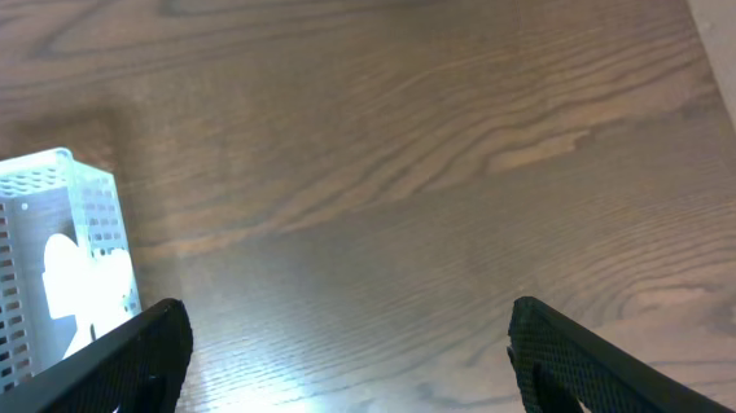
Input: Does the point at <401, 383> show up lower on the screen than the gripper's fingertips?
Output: yes
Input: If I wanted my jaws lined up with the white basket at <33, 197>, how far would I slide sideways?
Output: 307 mm left
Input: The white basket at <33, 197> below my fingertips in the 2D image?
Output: no
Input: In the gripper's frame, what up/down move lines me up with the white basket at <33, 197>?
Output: 117 mm down
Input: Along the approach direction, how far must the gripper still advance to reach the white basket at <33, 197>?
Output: approximately 292 mm
